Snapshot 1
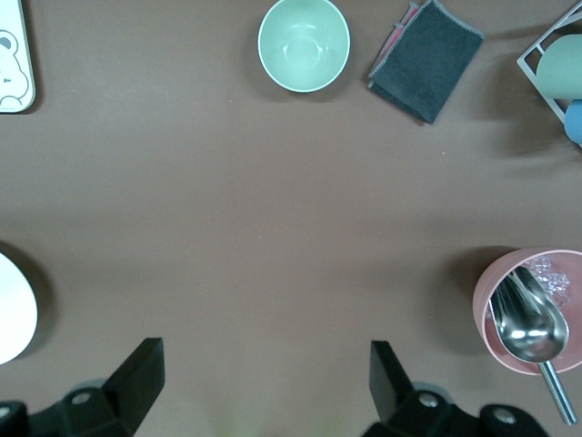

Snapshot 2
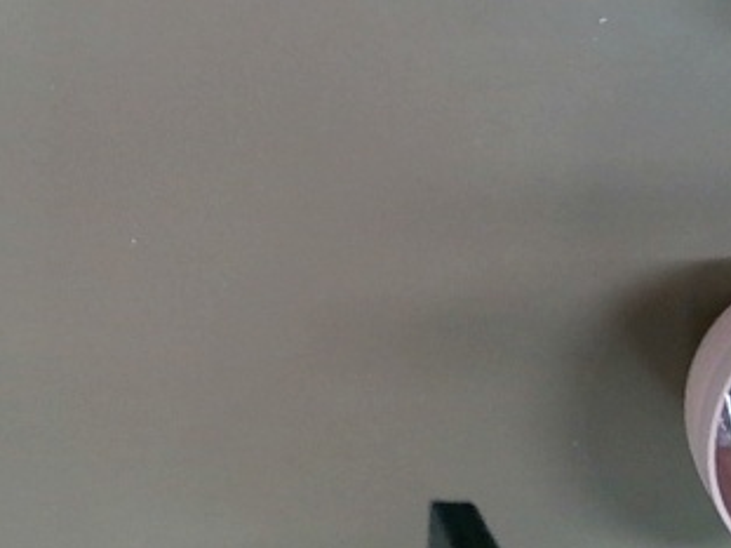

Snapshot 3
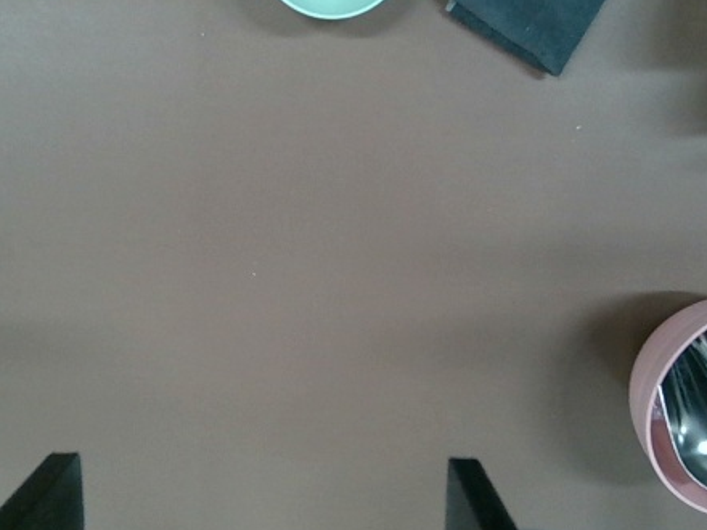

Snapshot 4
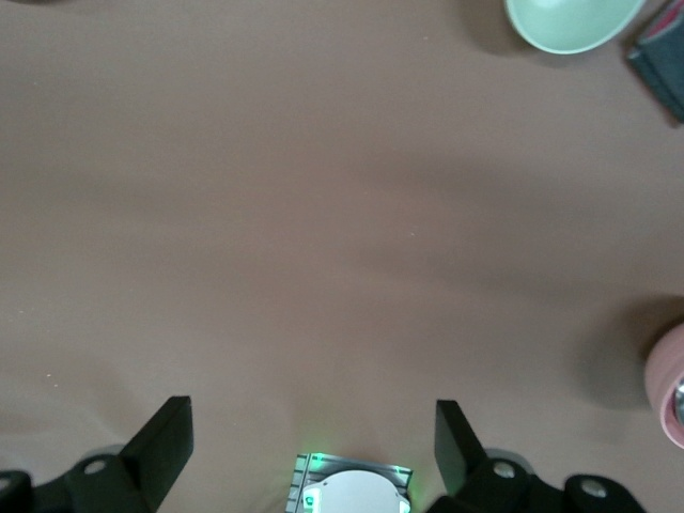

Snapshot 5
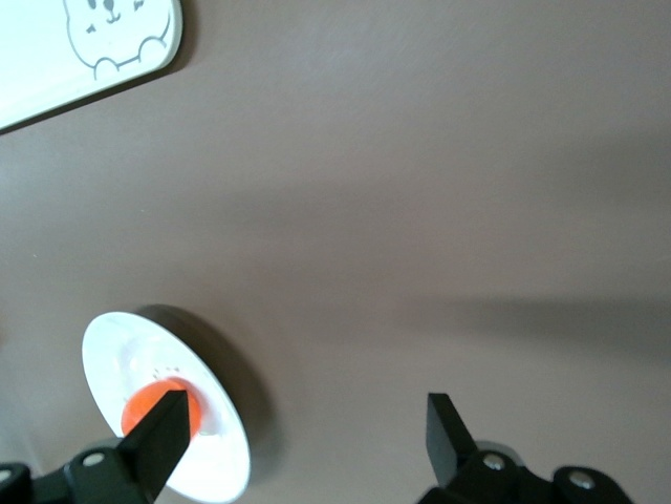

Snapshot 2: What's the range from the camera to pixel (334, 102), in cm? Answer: 54.8cm
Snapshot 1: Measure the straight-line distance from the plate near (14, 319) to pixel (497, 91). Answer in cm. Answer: 85.0cm
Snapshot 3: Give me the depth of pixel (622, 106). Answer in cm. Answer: 55.1cm
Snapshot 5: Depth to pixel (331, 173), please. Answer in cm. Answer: 26.2cm
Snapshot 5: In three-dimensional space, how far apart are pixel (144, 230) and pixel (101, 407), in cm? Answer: 23.9cm
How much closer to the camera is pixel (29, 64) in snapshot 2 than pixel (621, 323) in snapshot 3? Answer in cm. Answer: 9.0cm
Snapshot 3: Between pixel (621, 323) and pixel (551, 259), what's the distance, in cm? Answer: 9.5cm
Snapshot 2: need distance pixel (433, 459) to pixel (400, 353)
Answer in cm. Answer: 7.9cm
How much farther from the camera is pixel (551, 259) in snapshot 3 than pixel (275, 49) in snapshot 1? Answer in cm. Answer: 9.2cm
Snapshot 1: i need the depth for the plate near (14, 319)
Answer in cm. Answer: 57.8cm
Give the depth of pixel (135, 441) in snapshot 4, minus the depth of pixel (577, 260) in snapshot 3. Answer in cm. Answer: -46.6cm
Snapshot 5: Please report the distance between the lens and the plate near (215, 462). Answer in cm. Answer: 41.1cm
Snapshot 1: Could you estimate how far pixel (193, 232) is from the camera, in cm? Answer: 56.6cm
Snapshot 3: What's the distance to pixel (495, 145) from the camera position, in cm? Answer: 55.1cm
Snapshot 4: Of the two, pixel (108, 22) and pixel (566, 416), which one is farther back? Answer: pixel (566, 416)
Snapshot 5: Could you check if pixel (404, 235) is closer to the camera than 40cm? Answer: yes
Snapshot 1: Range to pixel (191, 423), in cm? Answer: 64.5cm
